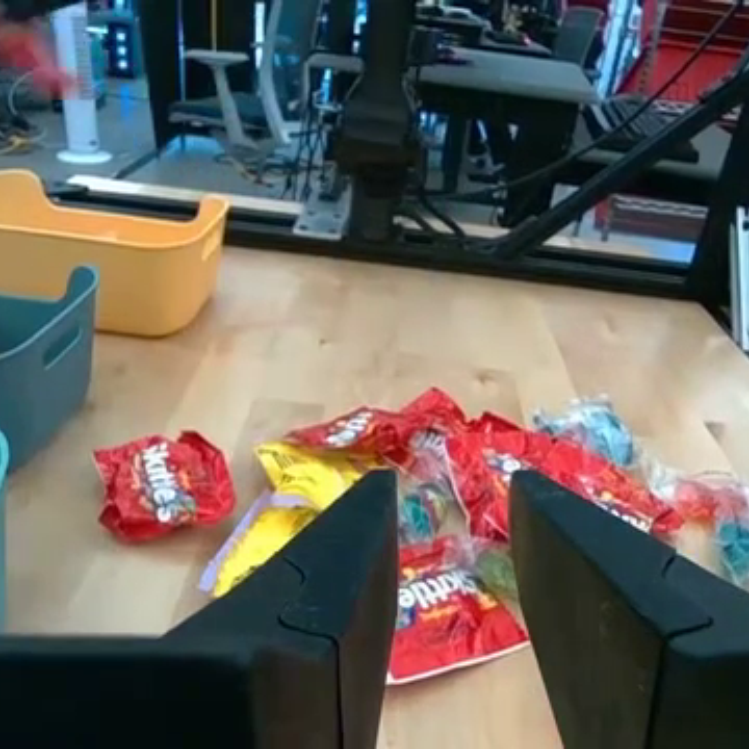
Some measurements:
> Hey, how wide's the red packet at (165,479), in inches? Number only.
2.4
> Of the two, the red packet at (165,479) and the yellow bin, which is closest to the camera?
red packet
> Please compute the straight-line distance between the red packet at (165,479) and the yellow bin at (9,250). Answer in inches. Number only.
9.3
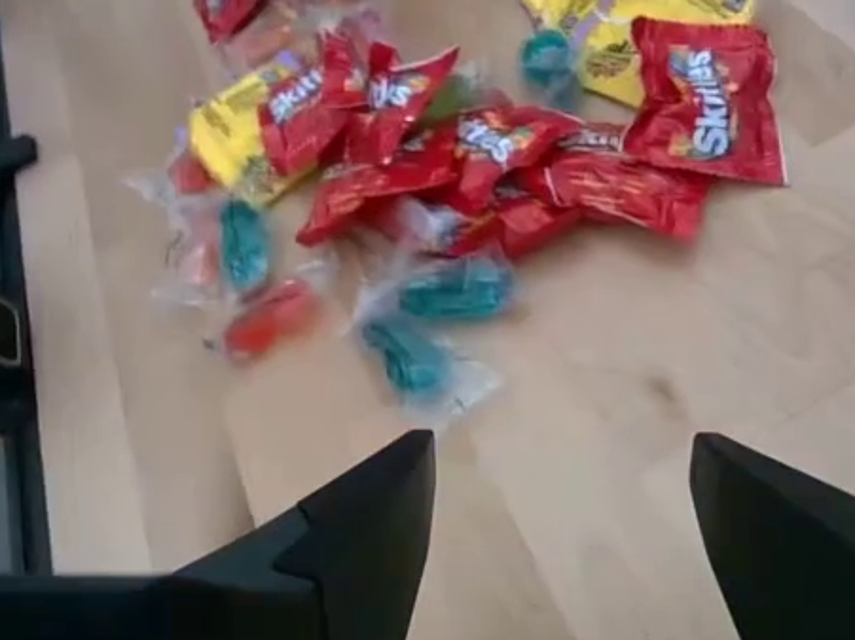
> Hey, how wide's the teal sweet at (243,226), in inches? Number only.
0.9
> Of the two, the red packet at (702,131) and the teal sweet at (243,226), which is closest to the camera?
red packet
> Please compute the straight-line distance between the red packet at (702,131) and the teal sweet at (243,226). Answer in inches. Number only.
8.7
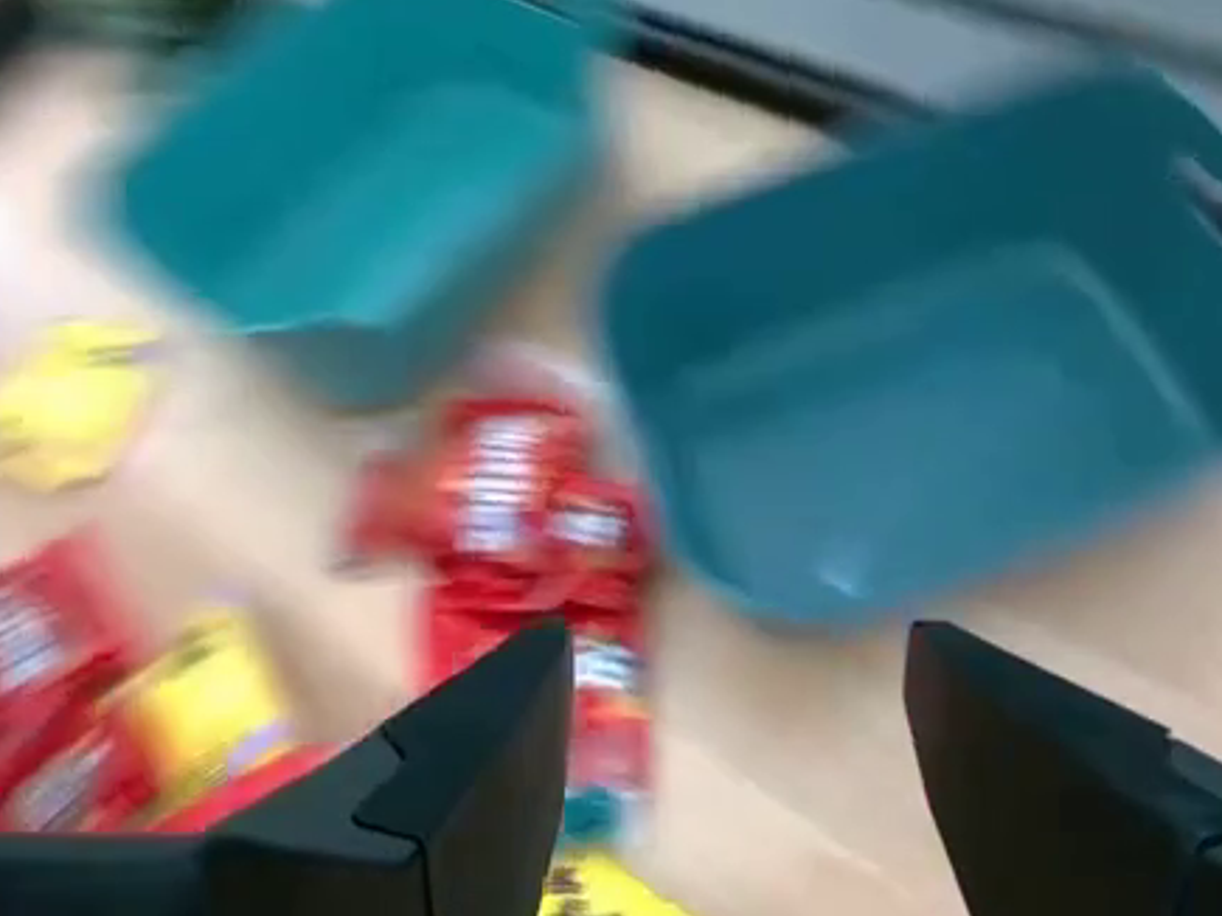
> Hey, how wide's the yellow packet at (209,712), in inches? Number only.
2.0
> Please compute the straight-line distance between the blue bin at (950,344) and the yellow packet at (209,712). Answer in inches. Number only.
11.8
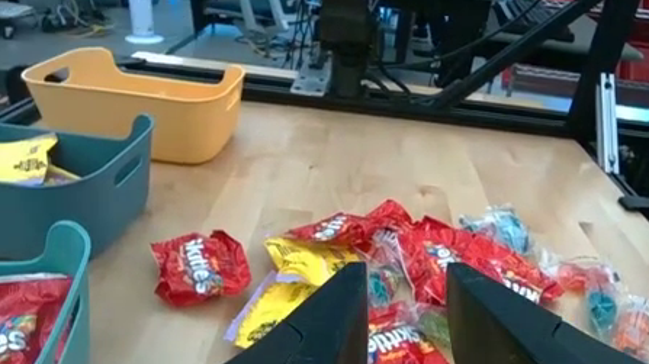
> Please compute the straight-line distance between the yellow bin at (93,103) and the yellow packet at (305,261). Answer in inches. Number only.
11.1
